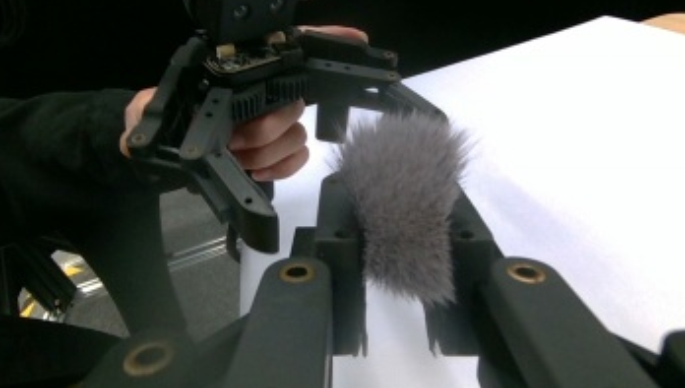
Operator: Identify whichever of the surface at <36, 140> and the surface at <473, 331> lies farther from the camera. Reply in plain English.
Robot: Looks like the surface at <36, 140>.
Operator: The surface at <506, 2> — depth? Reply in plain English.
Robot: 92.1 cm.
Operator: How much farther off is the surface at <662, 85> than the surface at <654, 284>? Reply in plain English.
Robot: Roughly 15.3 cm farther from the camera.
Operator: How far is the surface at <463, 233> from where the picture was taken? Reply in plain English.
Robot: Maybe 7.5 cm.
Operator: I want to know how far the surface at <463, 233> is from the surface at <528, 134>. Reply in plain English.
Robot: approx 33.9 cm
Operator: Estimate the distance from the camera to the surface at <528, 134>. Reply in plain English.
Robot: About 37.6 cm.
